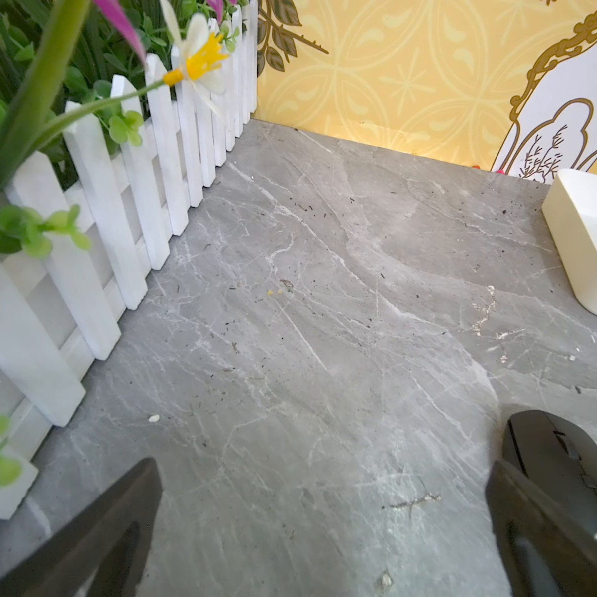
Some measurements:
Starting at the middle of the photo, does the path to the white flower fence @ column 5, row 330 head away from or towards the left border?
Answer:
Towards.
If this photo were flipped left to right, would the black mouse @ column 549, row 446 appear to the right or left of the white flower fence @ column 5, row 330?
Answer:
Left.
Compared with the black mouse @ column 549, row 446, does the white flower fence @ column 5, row 330 need the focus ring turned more toward infinity?
Answer:
No.
Which vertical line of a 3x3 composition grid lies farther from the black mouse @ column 549, row 446: right or left?
Answer:
Left.
